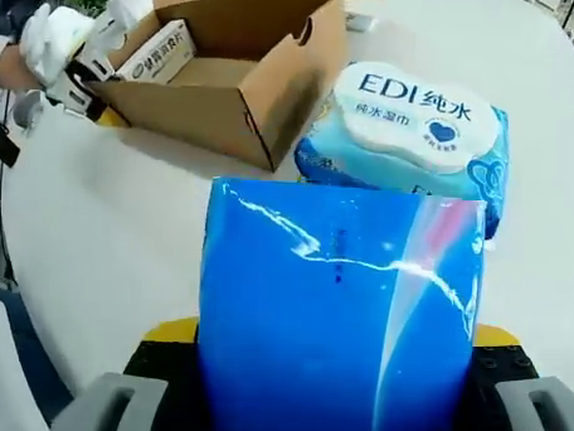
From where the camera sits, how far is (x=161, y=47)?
27.0cm

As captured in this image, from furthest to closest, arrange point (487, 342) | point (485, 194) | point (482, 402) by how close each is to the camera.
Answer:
1. point (485, 194)
2. point (487, 342)
3. point (482, 402)

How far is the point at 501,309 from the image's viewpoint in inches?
5.41

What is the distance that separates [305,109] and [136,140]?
0.215 meters

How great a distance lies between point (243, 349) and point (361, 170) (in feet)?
0.406

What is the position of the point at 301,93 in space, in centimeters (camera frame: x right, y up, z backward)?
(1.0, 9.8, -19.7)

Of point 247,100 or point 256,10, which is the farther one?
point 256,10

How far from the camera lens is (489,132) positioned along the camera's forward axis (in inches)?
4.90

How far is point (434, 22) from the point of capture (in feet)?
0.934

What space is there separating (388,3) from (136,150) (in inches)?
17.98

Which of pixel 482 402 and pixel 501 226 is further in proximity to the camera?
pixel 501 226

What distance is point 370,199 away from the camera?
7.1cm

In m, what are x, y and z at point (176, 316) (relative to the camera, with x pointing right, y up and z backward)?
(-0.089, -0.080, -0.187)

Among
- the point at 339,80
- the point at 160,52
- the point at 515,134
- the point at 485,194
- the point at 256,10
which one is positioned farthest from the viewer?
the point at 160,52

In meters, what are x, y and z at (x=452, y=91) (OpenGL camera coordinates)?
(0.108, 0.083, -0.137)

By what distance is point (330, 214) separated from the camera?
0.235 ft

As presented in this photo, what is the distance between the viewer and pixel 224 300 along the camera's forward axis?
72 millimetres

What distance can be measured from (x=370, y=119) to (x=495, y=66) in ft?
0.918

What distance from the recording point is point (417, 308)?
0.206ft

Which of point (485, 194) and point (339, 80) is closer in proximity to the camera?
point (485, 194)

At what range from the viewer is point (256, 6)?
0.222 m

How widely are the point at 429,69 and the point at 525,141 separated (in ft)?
0.449

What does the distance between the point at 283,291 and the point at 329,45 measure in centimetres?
21.5
